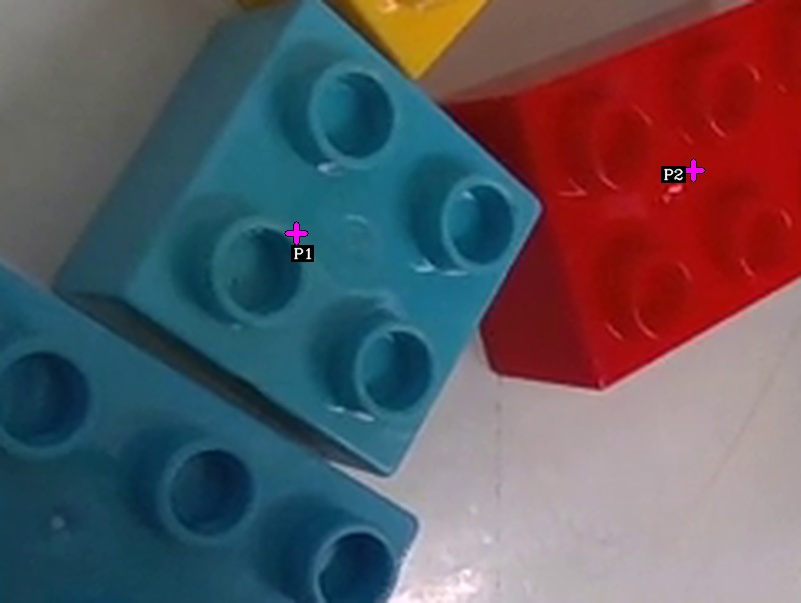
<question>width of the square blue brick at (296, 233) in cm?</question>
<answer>3.5</answer>
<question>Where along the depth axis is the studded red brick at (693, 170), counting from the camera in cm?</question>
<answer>13.9</answer>
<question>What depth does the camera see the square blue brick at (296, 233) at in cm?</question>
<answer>10.9</answer>
